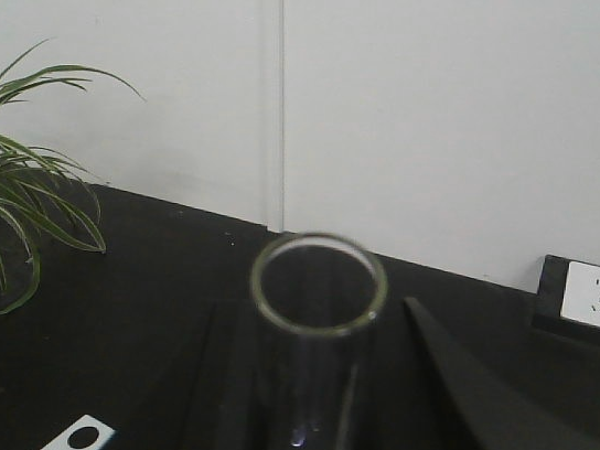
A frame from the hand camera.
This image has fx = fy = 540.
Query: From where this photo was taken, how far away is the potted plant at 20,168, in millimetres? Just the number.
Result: 797
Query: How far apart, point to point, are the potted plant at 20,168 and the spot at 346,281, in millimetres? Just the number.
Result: 819
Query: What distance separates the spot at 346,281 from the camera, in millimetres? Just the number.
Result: 96
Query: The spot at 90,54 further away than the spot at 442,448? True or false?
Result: True.
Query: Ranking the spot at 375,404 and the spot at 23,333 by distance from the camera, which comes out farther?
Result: spot at 23,333
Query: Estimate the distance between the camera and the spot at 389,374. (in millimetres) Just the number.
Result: 91
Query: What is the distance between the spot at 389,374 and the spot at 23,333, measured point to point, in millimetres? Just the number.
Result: 725
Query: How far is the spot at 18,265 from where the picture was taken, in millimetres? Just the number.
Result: 850
